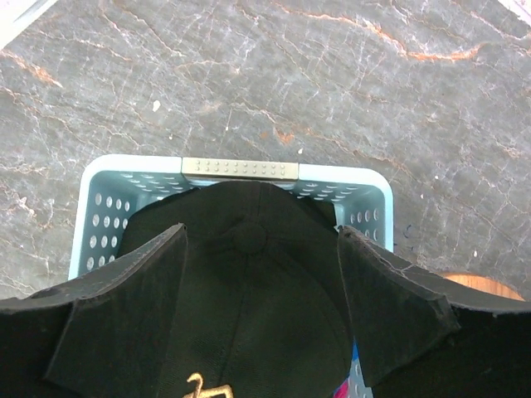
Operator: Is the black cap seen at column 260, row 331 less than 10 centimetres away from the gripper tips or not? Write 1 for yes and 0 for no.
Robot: 1
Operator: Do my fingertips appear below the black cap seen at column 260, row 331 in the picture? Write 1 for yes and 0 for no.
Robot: 0
